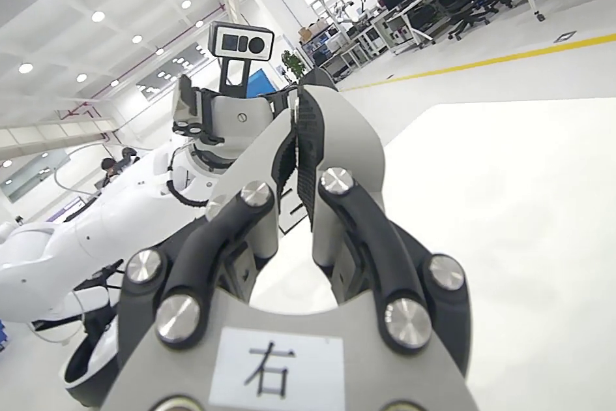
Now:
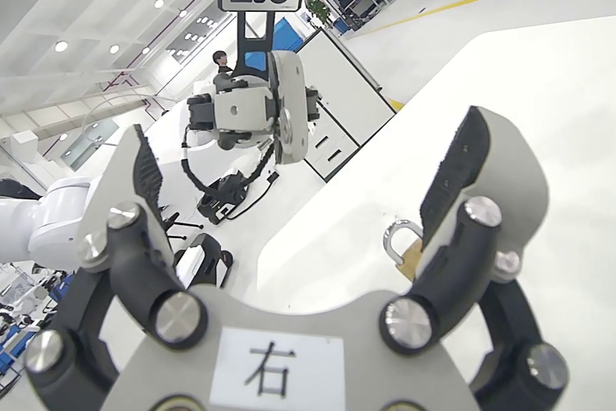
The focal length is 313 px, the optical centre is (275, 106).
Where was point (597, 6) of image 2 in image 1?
[543, 90]
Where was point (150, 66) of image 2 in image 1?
[116, 100]
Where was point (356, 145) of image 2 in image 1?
hidden
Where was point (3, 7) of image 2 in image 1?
out of view
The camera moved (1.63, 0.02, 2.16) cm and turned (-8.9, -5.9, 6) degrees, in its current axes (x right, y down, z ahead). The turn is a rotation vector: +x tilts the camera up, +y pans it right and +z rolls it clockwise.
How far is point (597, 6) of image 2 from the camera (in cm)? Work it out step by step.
Match in image 1: (543, 90)
Lens distortion: too large to triangulate
Estimated depth ~ 149.3 cm
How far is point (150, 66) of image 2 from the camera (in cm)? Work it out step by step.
Match in image 1: (116, 100)
Lens distortion: small
Without the rotation = (116, 100) rotated by (8.9, 5.9, -6) degrees = (151, 67)
Parallax in x = 151 - 150 = 1 px, too small to triangulate
Estimated depth ~ 620.8 cm
